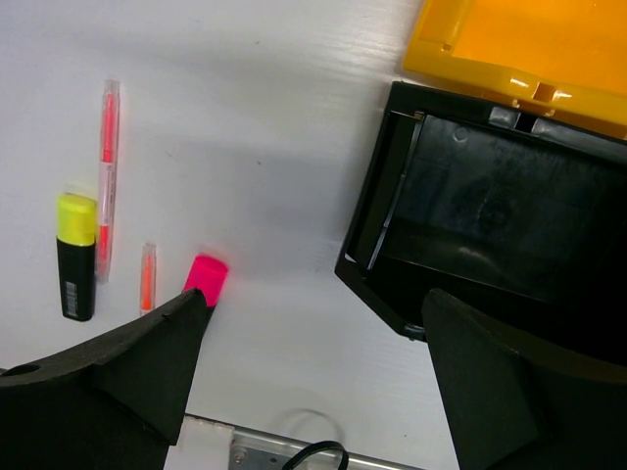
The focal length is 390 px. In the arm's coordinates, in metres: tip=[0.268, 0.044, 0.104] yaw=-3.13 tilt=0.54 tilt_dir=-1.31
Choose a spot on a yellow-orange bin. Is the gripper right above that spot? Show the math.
Yellow-orange bin: pixel (519, 50)
Where the gripper would land: (340, 212)
Error right in the image ≈ 0.100 m
Error up in the image ≈ 0.099 m
Image right, in the arm's axes = (cos(yaw), sin(yaw)) = (cos(-3.13), sin(-3.13)) = (-1.000, -0.012)
Image up, in the arm's axes = (-sin(yaw), cos(yaw)) = (0.012, -1.000)
Move = error right · image right + error up · image up = 0.100 · (-1.000, -0.012) + 0.099 · (0.012, -1.000) = (-0.099, -0.100) m
New position = tip + move = (0.268, 0.044) + (-0.099, -0.100) = (0.169, -0.056) m
Length of the move = √((-0.099)² + (-0.100)²) = 0.141 m
Lined up (within 0.02 m)? 0.141 ≥ 0.02, so no
